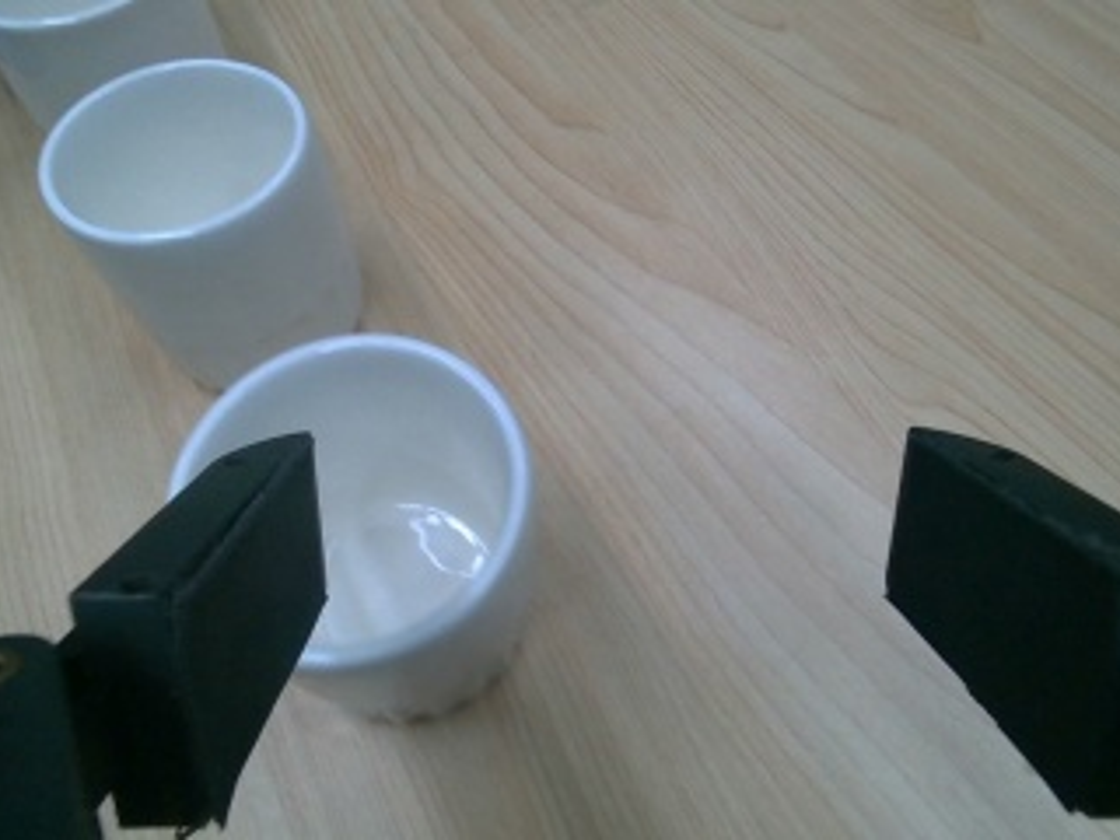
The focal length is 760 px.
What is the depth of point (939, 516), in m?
0.087
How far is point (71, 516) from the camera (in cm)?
20.2
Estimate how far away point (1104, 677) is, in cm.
6.6
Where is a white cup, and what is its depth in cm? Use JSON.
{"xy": [183, 173], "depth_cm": 20.4}
